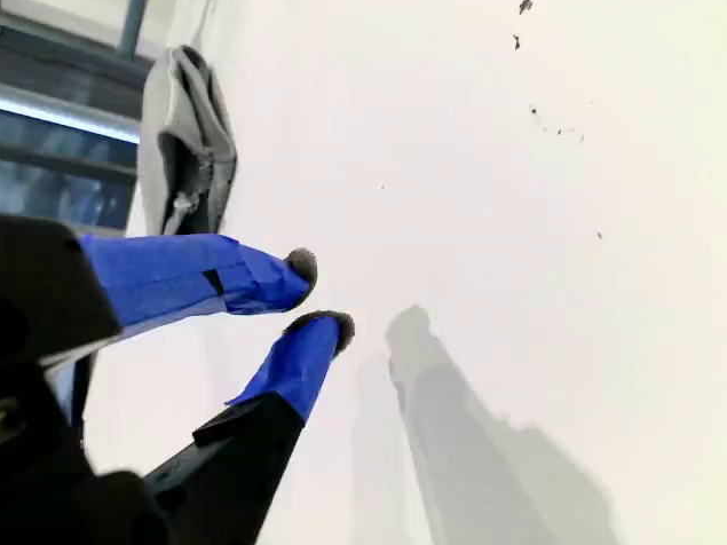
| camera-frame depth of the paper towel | No paper towel in view. |
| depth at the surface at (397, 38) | 7.1 in. |
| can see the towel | Y. |
